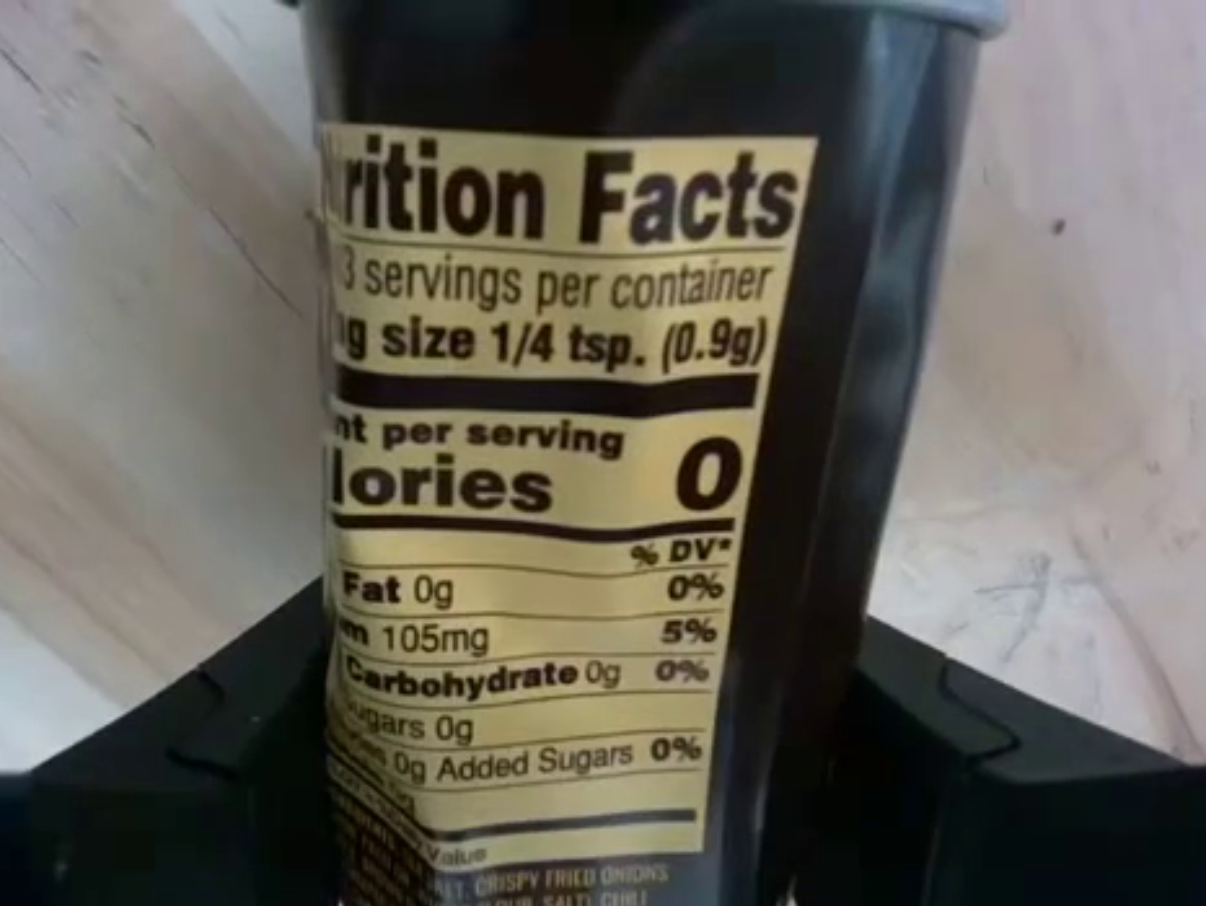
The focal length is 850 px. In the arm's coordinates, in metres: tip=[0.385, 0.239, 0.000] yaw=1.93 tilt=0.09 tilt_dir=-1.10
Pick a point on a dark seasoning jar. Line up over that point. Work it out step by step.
Dark seasoning jar: at (593, 154)
Spot straight below the gripper: (562, 602)
Gap right in the picture ≈ 0.000 m
Gap up in the picture ≈ 0.056 m
Picture right, in the arm's axes = (cos(yaw), sin(yaw)) = (cos(1.93), sin(1.93)) = (-0.352, 0.936)
Picture up, in the arm's axes = (-sin(yaw), cos(yaw)) = (-0.936, -0.352)
Move = gap right × picture right + gap up × picture up = 0.000 × (-0.352, 0.936) + 0.056 × (-0.936, -0.352) = (-0.052, -0.020) m
Goal = tip + move = (0.385, 0.239) + (-0.052, -0.020) = (0.333, 0.219) m
Distance to move = √((-0.052)² + (-0.020)²) = 0.056 m
Lined up already (within 0.02 m)? 0.056 ≥ 0.02, so no
